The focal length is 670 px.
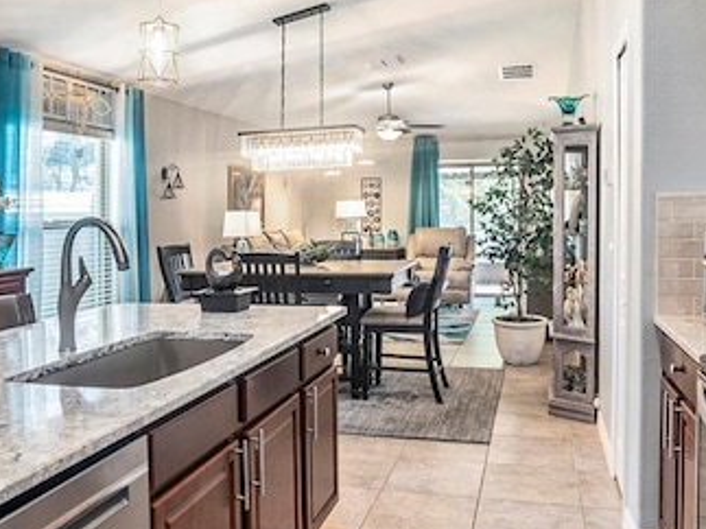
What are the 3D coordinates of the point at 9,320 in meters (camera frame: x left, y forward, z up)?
(1.35, 2.71, -0.21)

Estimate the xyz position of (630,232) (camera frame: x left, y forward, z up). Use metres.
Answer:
(-1.16, 2.80, 0.14)

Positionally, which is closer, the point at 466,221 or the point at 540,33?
the point at 540,33

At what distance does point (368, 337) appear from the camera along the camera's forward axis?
484cm

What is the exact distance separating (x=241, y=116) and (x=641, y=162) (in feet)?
20.8

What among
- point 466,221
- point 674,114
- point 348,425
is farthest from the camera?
point 466,221

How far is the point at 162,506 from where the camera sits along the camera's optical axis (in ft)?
4.99

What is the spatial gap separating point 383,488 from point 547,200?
9.87ft

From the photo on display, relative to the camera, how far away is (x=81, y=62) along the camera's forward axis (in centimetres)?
532

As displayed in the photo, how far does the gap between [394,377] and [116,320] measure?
3058 millimetres

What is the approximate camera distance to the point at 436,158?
35.4 feet

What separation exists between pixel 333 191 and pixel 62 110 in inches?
246

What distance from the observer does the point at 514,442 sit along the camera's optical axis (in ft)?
12.7

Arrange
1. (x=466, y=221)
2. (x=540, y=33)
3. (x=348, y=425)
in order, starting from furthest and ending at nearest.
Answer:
(x=466, y=221) → (x=540, y=33) → (x=348, y=425)

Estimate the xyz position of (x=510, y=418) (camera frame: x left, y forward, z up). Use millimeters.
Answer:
(-984, 4274, -948)

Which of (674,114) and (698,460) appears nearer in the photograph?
(698,460)

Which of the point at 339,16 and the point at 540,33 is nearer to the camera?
the point at 339,16

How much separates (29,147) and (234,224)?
2.42 metres

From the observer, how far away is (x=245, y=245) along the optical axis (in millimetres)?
8105

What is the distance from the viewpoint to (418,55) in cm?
665

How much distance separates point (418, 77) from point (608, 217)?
4350 millimetres

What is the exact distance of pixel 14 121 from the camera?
4721mm

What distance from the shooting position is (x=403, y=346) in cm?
644
